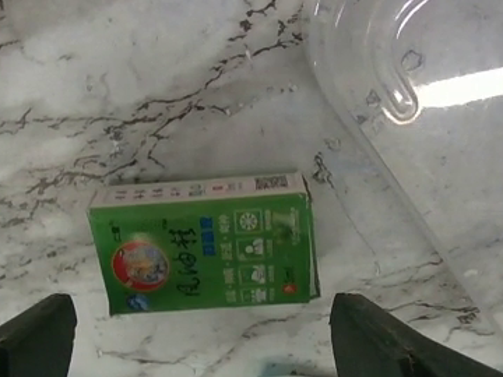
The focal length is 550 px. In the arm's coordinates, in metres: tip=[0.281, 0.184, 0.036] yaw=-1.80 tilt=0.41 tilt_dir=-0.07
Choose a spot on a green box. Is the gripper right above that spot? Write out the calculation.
Green box: at (217, 242)
Going straight down, the gripper lands at: (202, 304)
Offset right in the picture ≈ 0.004 m
Offset up in the picture ≈ 0.018 m
Picture right, in the arm's axes = (cos(yaw), sin(yaw)) = (cos(-1.80), sin(-1.80)) = (-0.227, -0.974)
Picture up, in the arm's axes = (-sin(yaw), cos(yaw)) = (0.974, -0.227)
Move = offset right × picture right + offset up × picture up = 0.004 × (-0.227, -0.974) + 0.018 × (0.974, -0.227) = (0.017, -0.008) m
Goal = tip + move = (0.281, 0.184) + (0.017, -0.008) = (0.298, 0.176) m
Distance to move = √(0.017² + (-0.008)²) = 0.019 m
Lined up (within 0.02 m)? 0.019 < 0.02, so yes
